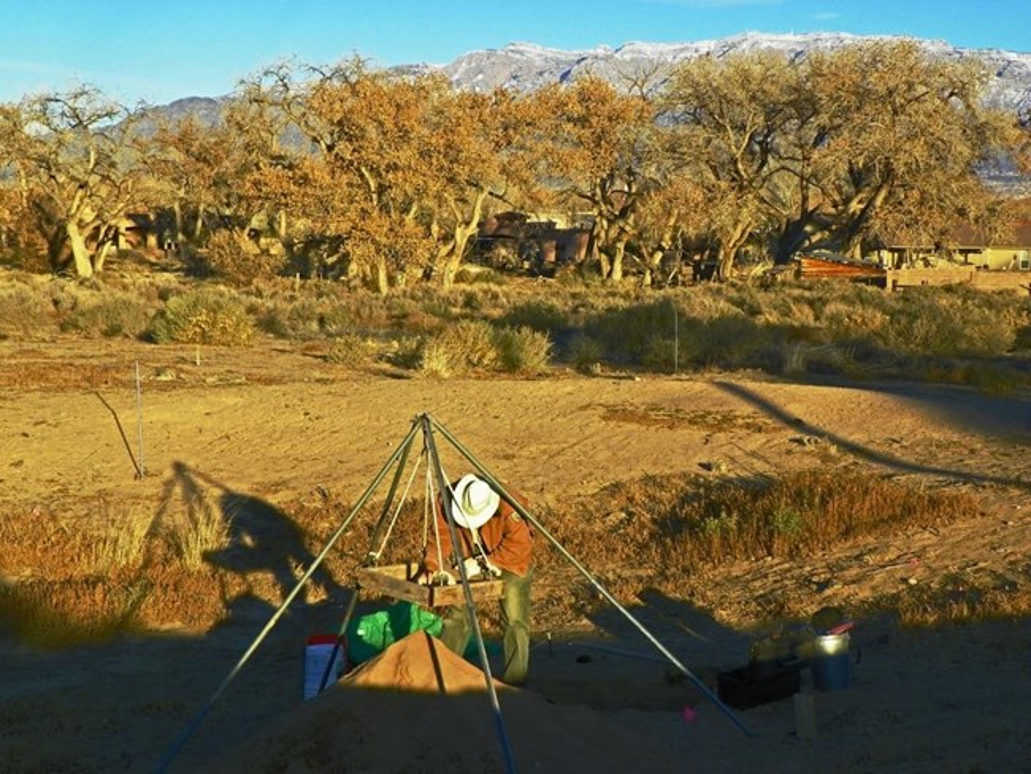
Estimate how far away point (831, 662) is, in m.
7.64
